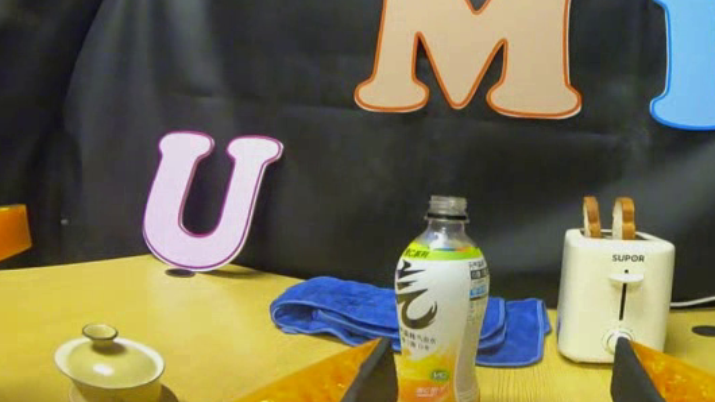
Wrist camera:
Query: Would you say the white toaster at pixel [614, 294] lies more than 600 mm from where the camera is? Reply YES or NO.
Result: NO
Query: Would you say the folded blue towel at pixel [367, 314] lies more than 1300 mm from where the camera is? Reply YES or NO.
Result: NO
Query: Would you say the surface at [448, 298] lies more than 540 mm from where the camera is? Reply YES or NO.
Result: NO
